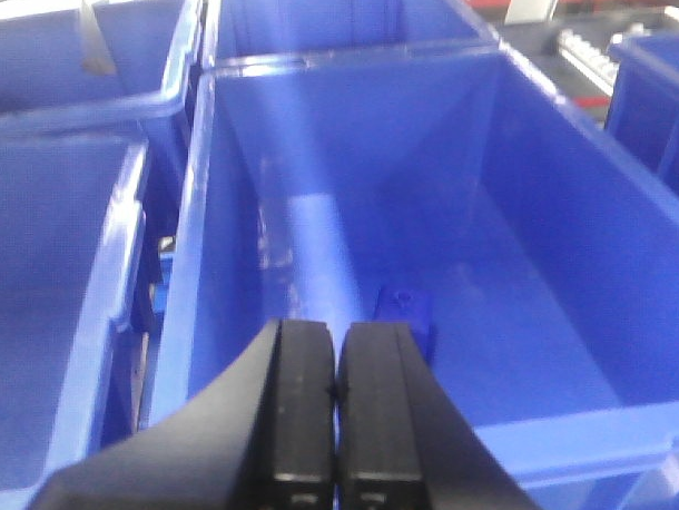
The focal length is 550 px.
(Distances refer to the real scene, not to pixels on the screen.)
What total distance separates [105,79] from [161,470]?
0.810 metres

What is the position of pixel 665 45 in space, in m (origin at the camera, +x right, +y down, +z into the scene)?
(0.369, -0.239, 0.631)

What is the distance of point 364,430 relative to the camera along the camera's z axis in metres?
0.084

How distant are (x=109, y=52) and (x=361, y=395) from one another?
77.4 centimetres

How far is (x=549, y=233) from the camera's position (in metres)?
0.537

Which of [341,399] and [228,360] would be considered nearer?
[341,399]

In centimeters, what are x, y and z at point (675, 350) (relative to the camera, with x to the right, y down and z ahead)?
(22.7, 6.4, 38.7)

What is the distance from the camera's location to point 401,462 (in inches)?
3.03

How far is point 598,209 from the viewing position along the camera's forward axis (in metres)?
0.456

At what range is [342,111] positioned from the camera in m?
0.621

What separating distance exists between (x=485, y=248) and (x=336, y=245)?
16.2 cm

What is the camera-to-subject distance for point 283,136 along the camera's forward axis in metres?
0.629

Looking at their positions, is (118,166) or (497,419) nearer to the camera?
(497,419)

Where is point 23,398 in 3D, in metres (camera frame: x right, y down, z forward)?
(-0.264, 0.120, 0.464)

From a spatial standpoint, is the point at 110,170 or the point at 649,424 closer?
the point at 649,424

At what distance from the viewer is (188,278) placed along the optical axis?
1.122 ft

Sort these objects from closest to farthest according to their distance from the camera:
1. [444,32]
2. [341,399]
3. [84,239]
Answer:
[341,399] < [84,239] < [444,32]

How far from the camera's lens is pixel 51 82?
75.5 cm

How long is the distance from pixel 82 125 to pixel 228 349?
0.814 feet

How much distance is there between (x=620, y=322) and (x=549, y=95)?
0.219m

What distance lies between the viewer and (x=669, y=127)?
556 millimetres

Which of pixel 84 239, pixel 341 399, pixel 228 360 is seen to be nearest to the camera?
pixel 341 399

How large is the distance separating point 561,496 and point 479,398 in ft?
0.516
